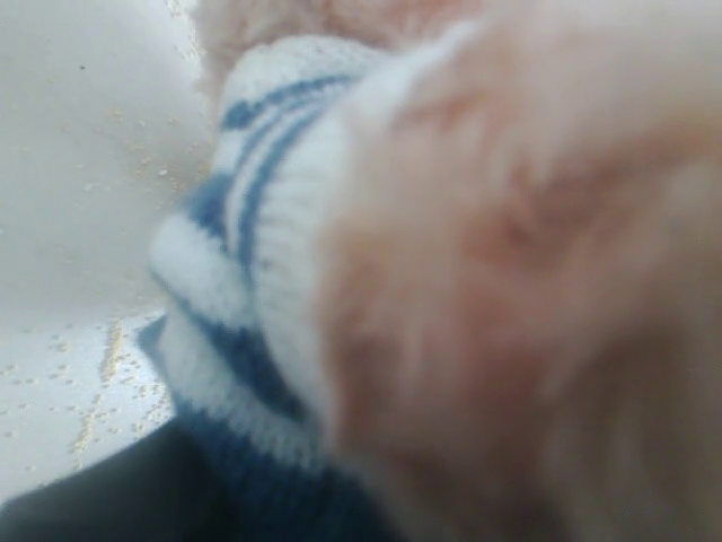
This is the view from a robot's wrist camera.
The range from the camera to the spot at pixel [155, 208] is 24.5 cm.
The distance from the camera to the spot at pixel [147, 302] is 24.5 cm.
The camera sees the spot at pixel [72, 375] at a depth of 21.1 cm.
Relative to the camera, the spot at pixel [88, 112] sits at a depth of 20.8 cm.
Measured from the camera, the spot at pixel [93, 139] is 21.1 cm away.
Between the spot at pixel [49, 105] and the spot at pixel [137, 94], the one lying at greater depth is the spot at pixel [137, 94].
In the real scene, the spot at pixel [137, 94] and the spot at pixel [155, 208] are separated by 4.8 cm, point to point.
